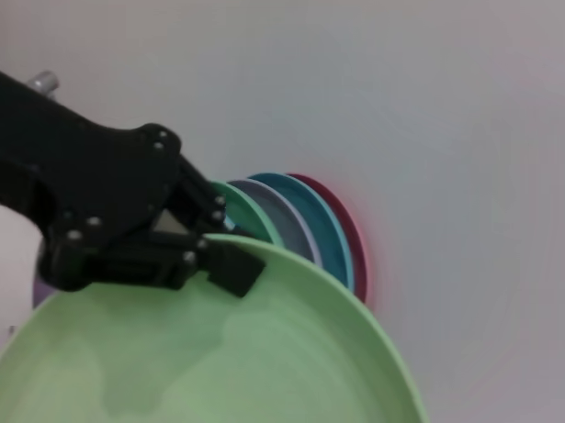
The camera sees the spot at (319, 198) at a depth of fifty centimetres.
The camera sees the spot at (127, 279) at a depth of twenty-four centimetres.
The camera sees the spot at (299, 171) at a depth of fifty-six centimetres.
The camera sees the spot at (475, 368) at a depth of forty-six centimetres.
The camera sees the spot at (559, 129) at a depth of thirty-nine centimetres.
